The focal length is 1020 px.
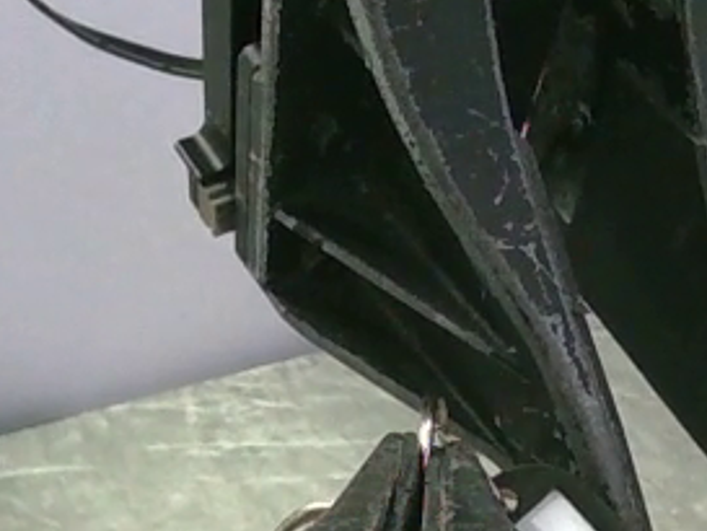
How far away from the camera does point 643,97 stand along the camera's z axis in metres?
0.165

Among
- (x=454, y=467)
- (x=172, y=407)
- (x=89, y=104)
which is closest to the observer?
(x=454, y=467)

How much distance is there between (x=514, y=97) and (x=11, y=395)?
0.714m

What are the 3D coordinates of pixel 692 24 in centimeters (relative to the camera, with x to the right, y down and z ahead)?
(5.1, -3.6, 15.2)

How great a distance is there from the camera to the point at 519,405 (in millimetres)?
162

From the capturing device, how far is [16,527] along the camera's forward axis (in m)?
0.697

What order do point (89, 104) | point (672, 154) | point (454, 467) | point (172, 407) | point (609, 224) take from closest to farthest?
point (454, 467) < point (672, 154) < point (609, 224) < point (89, 104) < point (172, 407)

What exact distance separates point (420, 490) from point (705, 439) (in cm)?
7.1

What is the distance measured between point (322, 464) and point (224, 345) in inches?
6.84

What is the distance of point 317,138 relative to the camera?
164mm

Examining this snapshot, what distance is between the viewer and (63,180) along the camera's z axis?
75.1cm

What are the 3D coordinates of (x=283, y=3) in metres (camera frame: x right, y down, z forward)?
(-0.009, -0.035, 0.140)

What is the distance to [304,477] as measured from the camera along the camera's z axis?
2.341ft

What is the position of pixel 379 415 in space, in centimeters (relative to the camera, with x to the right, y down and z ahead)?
(2.0, 11.3, 76.3)

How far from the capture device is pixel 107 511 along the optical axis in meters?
0.701

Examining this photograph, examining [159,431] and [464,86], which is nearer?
[464,86]

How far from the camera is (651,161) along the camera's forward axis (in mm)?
167

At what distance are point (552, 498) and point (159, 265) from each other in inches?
26.68

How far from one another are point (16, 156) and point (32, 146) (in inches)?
0.50

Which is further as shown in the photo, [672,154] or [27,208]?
[27,208]

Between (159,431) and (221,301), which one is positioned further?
(221,301)

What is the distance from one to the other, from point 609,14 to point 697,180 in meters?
0.032

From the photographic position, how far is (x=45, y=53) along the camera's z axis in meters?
0.707
